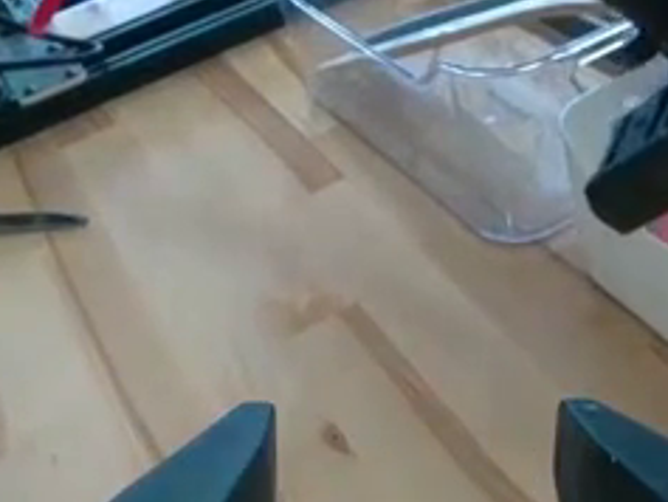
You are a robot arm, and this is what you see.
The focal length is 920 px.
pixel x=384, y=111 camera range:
57.7cm
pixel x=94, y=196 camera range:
57.6cm
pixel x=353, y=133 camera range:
57.0cm
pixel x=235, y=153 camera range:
58.0cm
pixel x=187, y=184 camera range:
56.3cm
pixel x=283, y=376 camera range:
42.5cm
